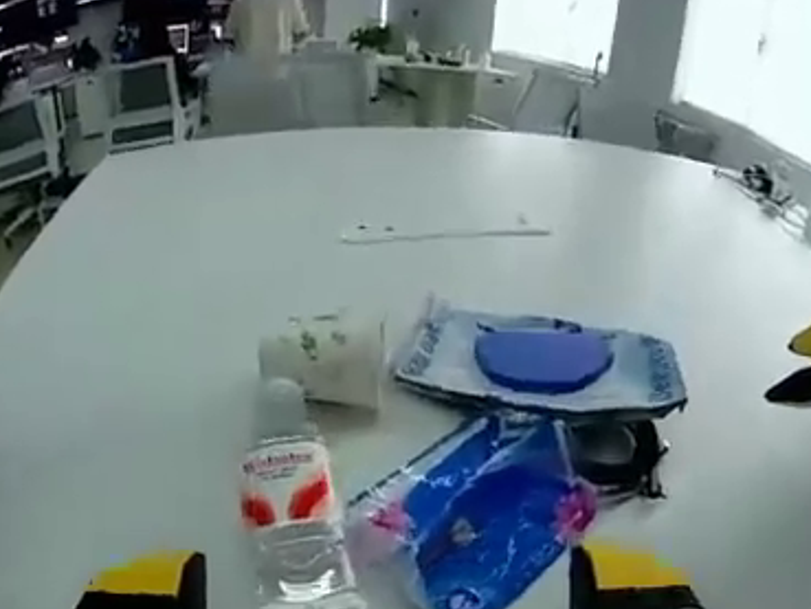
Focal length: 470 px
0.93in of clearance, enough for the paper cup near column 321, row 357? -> nope
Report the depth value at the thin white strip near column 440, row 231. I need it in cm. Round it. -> 57cm
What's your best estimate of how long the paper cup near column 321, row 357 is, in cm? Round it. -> 9cm
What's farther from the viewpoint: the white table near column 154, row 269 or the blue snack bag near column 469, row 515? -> the white table
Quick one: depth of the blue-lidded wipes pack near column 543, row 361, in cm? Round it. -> 33cm
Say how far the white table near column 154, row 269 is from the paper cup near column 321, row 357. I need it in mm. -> 292mm
